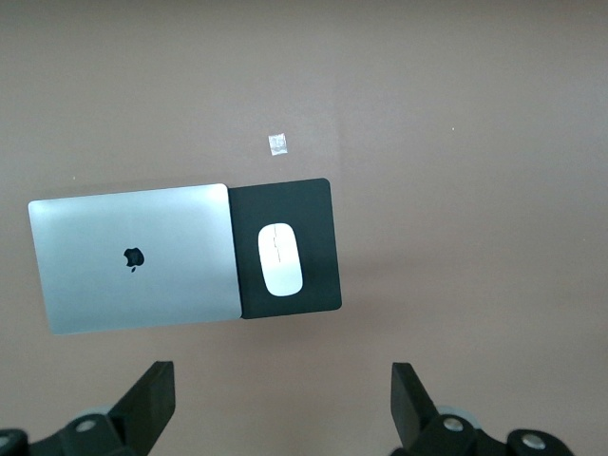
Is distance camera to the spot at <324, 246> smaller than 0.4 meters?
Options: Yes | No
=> No
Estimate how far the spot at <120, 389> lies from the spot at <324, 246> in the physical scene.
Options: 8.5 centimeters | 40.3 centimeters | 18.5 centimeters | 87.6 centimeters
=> 40.3 centimeters
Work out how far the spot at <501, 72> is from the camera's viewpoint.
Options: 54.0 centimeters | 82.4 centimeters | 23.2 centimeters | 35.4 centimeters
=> 54.0 centimeters
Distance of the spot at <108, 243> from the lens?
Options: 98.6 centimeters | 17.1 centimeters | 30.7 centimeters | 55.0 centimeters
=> 55.0 centimeters
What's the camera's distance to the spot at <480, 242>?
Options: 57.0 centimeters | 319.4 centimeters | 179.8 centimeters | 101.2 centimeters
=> 57.0 centimeters
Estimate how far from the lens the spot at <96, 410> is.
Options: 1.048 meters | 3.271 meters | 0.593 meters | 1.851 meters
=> 0.593 meters
